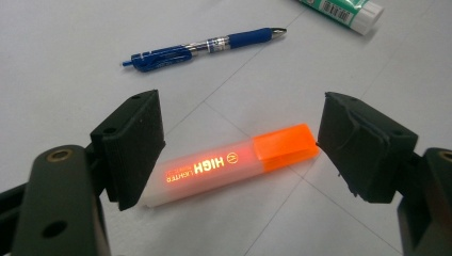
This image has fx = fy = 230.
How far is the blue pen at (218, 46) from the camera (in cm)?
20.4
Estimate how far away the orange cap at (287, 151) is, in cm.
15.1
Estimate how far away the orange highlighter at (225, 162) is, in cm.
14.7
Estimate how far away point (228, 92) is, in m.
0.19
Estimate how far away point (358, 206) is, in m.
0.14
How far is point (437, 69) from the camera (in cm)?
19.4
